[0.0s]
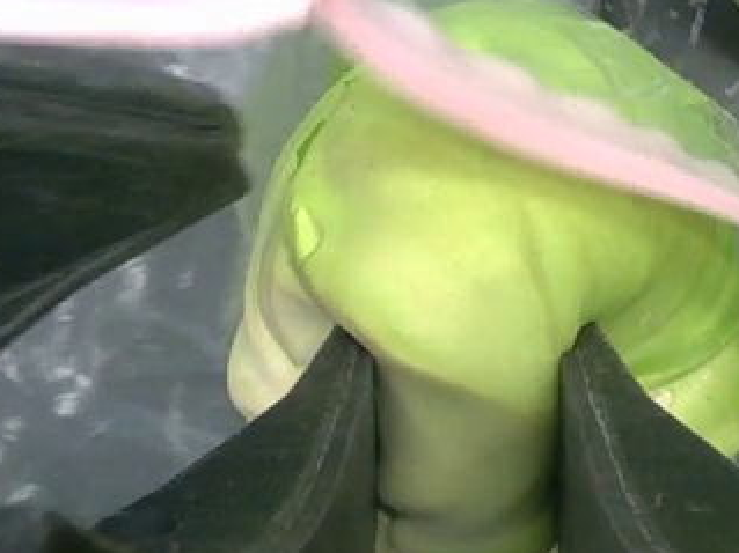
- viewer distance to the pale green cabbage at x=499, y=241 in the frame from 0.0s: 12.4 cm
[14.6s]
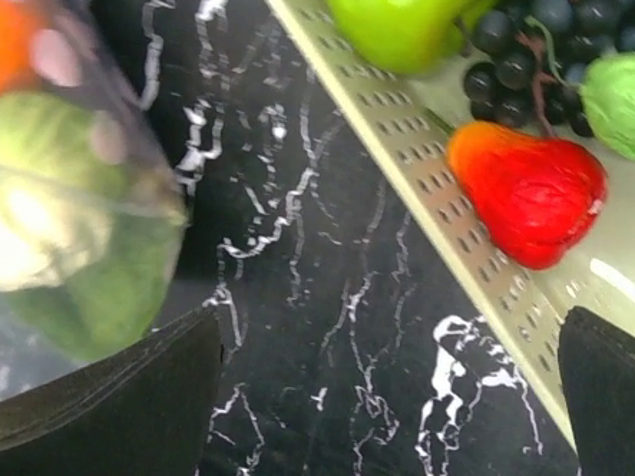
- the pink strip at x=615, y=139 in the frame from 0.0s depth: 12.7 cm
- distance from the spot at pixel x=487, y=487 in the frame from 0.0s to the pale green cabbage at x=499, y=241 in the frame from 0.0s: 3.2 cm
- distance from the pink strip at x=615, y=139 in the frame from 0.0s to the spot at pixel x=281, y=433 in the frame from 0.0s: 5.9 cm
